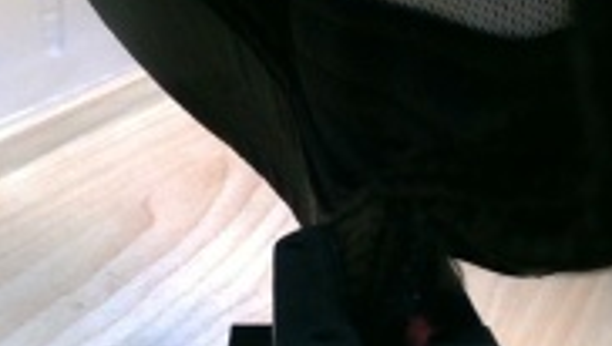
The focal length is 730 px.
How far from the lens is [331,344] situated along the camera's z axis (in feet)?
0.263

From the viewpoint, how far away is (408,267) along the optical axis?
0.091 m

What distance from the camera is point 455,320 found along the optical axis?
0.088m

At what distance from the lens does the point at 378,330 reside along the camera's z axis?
9.2cm

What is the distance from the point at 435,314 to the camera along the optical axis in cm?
9.0

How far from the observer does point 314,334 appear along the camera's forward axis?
82 mm

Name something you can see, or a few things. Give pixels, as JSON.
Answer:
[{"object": "bag", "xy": [576, 28]}]

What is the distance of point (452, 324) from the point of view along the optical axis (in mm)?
87

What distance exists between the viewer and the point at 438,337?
8.4cm
